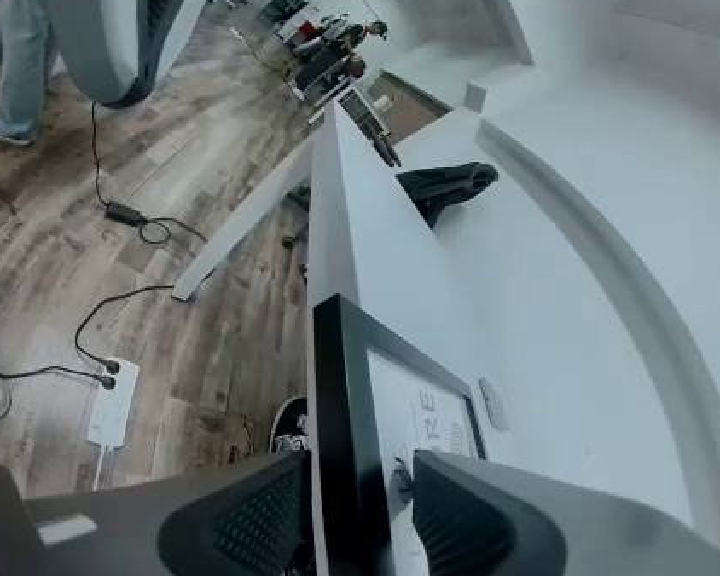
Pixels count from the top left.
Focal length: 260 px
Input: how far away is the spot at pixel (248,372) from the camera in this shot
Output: It's 87.9 cm away.
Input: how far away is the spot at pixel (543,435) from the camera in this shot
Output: It's 78.0 cm away.
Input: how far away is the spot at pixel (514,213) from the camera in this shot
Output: It's 144.2 cm away.
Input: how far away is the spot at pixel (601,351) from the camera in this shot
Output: It's 80.6 cm away.
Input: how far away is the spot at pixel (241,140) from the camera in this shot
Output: It's 163.6 cm away.
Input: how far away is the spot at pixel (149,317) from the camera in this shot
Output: It's 67.4 cm away.
